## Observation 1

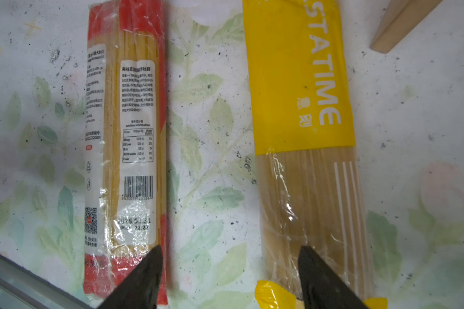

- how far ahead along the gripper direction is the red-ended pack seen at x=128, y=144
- 102 mm
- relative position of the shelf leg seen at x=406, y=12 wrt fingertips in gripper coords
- right: 118 mm; up: 106 mm; forward: 88 mm
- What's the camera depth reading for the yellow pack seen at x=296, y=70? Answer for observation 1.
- 150 mm
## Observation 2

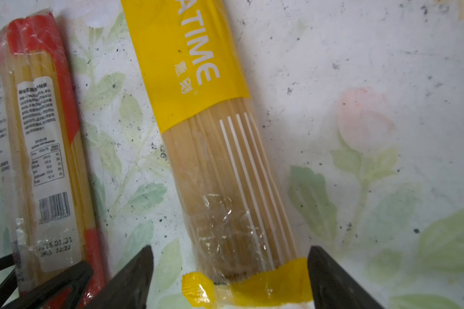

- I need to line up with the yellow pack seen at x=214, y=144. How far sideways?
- left: 9 mm
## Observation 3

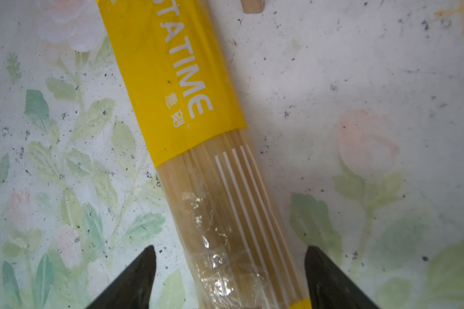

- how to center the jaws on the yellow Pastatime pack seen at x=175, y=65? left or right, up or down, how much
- left: 35 mm; up: 76 mm
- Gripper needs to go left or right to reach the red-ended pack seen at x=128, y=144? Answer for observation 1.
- left
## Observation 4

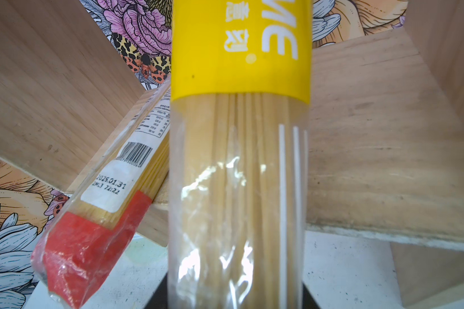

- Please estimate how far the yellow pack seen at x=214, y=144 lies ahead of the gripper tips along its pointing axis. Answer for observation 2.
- 48 mm
